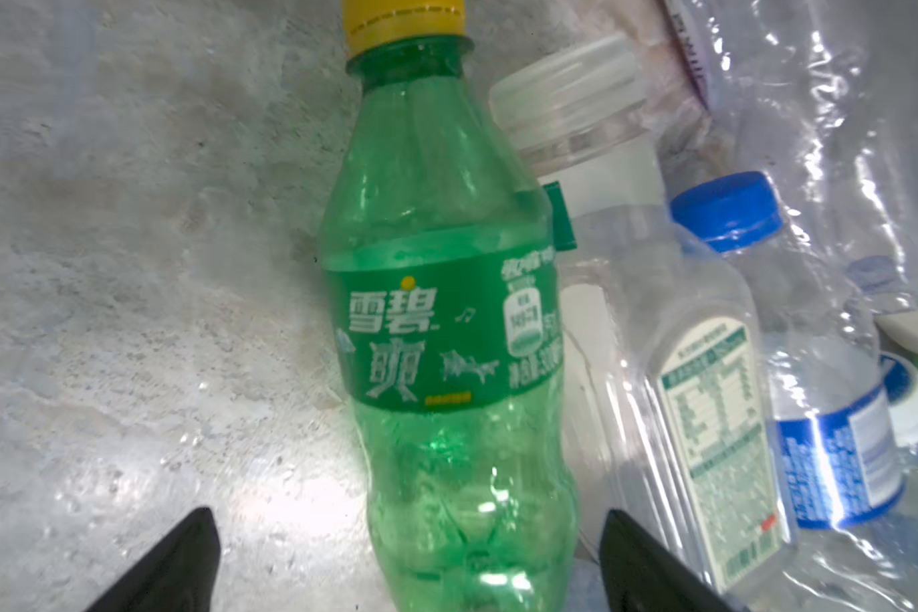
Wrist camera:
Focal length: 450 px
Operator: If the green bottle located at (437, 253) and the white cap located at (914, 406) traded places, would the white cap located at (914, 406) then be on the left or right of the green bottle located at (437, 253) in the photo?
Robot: Left
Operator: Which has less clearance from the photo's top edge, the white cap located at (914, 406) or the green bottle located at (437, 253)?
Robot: The green bottle
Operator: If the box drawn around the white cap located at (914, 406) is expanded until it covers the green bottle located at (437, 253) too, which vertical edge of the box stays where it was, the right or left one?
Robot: Right
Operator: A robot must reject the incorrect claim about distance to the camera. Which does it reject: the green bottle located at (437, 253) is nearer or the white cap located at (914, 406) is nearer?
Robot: The white cap is nearer
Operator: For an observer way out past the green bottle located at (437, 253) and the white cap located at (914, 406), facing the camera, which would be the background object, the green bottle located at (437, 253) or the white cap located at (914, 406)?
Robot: The green bottle
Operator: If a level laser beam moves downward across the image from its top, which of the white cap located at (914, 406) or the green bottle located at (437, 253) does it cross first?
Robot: The green bottle
